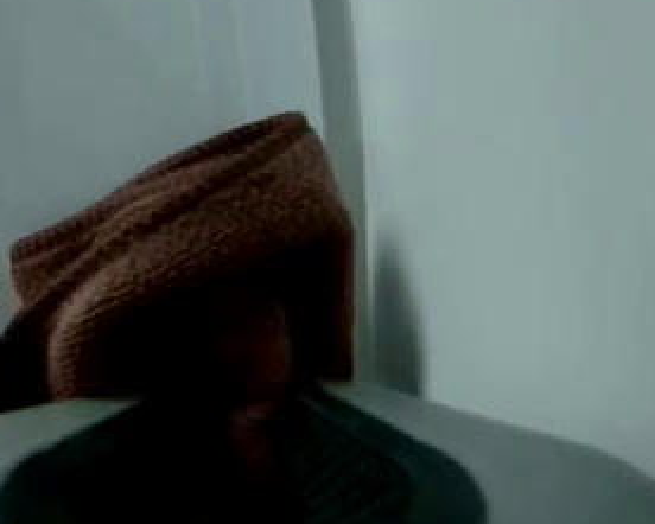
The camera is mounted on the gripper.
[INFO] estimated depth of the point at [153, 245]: 8cm.
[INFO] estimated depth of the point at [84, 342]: 7cm.
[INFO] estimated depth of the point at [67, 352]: 7cm.
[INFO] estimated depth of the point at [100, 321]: 7cm.
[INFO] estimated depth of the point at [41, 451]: 5cm.
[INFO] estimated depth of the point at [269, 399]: 10cm.
